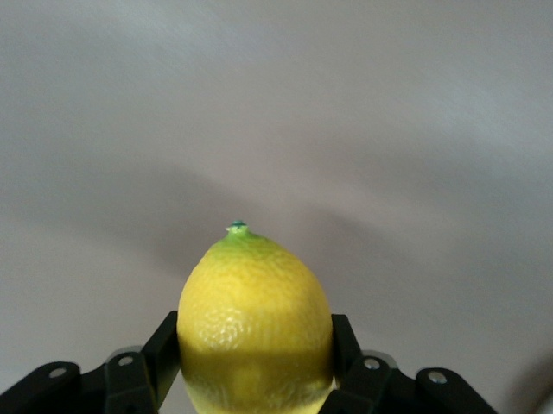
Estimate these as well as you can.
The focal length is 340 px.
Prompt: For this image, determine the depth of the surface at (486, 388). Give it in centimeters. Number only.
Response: 28.2

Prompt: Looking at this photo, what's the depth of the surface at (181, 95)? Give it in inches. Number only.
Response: 8.6

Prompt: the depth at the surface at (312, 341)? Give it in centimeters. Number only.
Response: 12.5

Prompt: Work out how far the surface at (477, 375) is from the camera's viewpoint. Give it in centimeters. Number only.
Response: 27.8

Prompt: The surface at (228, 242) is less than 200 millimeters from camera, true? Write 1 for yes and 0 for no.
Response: 1

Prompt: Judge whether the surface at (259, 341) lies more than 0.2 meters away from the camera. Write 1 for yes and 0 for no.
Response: 0

